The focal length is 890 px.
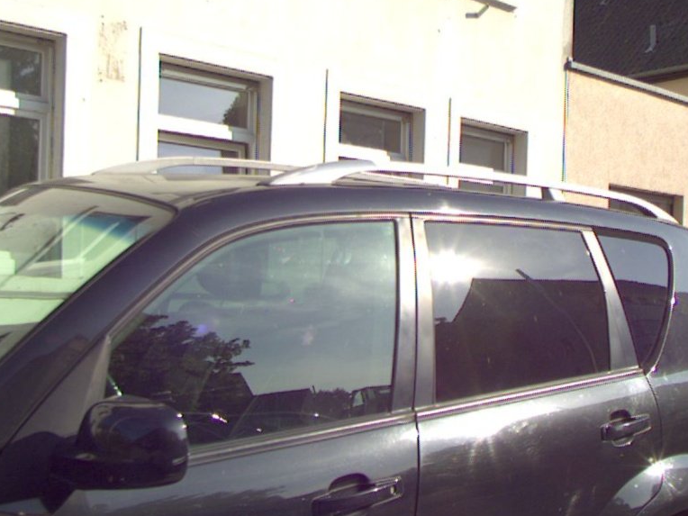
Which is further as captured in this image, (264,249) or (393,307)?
(393,307)

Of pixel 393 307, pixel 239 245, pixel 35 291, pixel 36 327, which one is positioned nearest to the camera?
pixel 36 327

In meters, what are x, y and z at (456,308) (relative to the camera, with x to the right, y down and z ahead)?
(0.28, 0.13, 2.28)

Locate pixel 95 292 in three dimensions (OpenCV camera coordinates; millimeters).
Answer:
(-494, 66, 1763)

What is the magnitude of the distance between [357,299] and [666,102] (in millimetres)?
11595

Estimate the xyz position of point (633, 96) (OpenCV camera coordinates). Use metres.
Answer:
(3.87, -2.07, 12.16)

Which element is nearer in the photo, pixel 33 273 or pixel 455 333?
pixel 33 273

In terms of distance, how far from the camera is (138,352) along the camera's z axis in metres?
3.35

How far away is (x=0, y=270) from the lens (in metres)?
2.34

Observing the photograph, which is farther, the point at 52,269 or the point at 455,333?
the point at 455,333

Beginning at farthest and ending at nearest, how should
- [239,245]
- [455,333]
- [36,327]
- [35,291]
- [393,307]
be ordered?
1. [455,333]
2. [393,307]
3. [239,245]
4. [35,291]
5. [36,327]

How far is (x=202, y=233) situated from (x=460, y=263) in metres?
0.79

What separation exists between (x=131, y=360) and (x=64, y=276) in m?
1.53

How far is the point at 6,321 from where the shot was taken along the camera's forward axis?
6.00 feet

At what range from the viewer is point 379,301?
2.25 metres

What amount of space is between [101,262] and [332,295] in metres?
0.55

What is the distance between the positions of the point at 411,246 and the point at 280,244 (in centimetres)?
37

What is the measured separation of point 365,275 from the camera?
2.28 metres

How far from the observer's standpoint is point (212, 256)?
189 centimetres

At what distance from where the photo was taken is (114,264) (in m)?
1.85

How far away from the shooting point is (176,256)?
6.04 ft

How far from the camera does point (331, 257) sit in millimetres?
2273

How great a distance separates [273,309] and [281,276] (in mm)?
75
